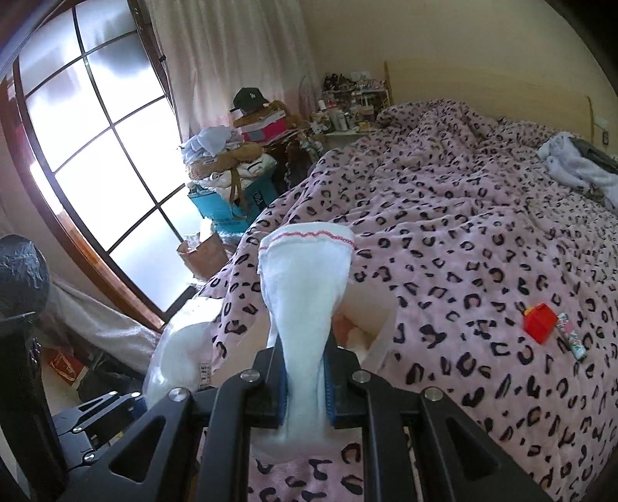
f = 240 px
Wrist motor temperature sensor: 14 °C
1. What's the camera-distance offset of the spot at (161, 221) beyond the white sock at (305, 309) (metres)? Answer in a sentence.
The distance from the camera to the spot at (161, 221) exceeds that to the white sock at (305, 309) by 1.099 m.
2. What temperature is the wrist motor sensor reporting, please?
14 °C
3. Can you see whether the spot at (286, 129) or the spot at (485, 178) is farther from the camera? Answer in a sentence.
Of the spot at (286, 129) and the spot at (485, 178), the camera is farther from the spot at (286, 129).
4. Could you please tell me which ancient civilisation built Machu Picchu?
Machu Picchu was built by the Inca civilisation in the 15th century.
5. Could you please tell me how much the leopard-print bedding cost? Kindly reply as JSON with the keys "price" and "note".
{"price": null, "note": "The price cannot be determined from the photo."}
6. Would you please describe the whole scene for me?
The photo shows a bedroom with a large bed covered in animal-print bedding, next to a window with dark grid bars and a pale curtain. A black gripper in the foreground is holding a white fabric item with a red line near its end. Clothes and various other belongings are piled up beyond the bed, near the window.
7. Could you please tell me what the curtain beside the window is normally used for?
It is normally used to block light and give privacy.
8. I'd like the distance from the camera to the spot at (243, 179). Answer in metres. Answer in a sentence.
From where the picture was taken, the spot at (243, 179) is about 1.008 m away.
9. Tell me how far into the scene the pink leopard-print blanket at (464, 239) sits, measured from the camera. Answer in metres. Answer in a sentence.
The estimated depth of the pink leopard-print blanket at (464, 239) from the camera is 0.437 m.
